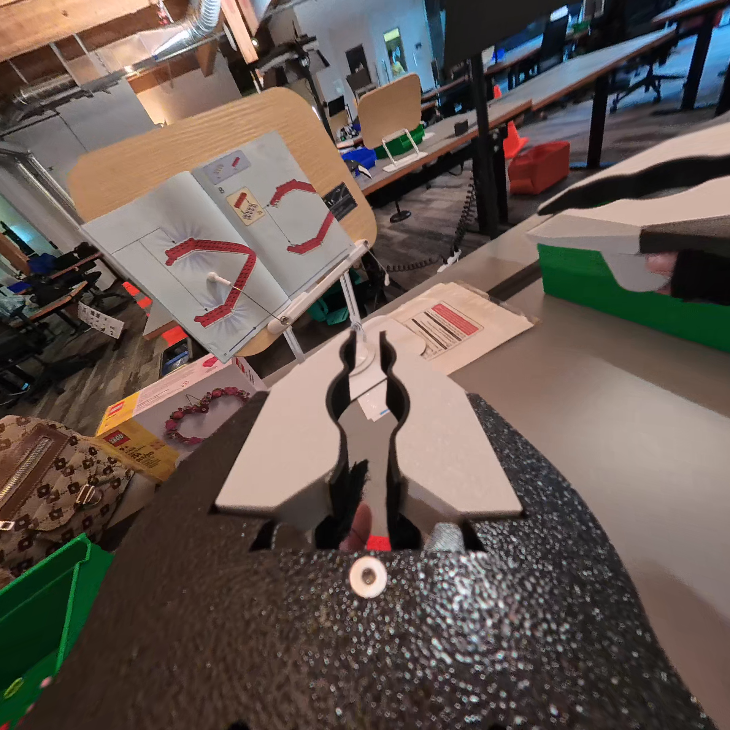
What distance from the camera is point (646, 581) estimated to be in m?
0.228

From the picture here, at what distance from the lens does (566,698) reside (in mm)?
39

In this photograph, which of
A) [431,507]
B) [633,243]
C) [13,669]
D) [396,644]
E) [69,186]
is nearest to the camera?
[396,644]

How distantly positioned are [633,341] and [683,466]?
0.546ft

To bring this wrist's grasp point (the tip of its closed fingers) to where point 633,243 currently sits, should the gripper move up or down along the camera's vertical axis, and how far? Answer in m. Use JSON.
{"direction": "up", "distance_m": 0.045}

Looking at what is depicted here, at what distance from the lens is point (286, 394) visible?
94 mm

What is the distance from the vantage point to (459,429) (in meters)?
0.083

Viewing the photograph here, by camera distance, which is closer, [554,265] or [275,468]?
[275,468]

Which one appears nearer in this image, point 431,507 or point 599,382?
point 431,507

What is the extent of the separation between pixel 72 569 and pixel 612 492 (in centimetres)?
54.2

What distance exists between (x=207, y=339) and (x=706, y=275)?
37.8cm

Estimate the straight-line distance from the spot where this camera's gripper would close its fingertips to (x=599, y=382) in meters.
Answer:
0.341

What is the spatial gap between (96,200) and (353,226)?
30.9 cm

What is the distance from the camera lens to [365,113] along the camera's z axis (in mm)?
1510

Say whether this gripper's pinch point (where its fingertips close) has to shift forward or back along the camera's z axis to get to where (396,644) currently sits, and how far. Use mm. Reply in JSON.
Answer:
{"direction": "back", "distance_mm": 109}

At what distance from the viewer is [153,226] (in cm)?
30.4

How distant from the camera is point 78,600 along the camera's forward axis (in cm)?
27.3

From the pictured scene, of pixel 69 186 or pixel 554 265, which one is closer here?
pixel 69 186

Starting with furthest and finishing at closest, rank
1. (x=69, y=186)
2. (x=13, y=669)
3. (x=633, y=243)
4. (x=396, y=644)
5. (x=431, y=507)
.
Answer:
(x=13, y=669), (x=69, y=186), (x=633, y=243), (x=431, y=507), (x=396, y=644)

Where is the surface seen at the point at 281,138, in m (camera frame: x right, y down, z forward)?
(-0.109, -0.298, 0.403)

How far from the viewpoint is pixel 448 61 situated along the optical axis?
17.37 inches

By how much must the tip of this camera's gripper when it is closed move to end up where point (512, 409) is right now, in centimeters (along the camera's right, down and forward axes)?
(17.8, 6.9, 21.8)

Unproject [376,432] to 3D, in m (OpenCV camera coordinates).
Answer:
(0.015, 0.092, 0.413)

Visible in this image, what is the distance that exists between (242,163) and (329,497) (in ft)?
1.355

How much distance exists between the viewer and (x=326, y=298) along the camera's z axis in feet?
7.562

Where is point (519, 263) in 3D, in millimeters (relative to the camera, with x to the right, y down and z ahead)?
(297, -195, 588)

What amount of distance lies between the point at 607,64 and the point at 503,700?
2.970m
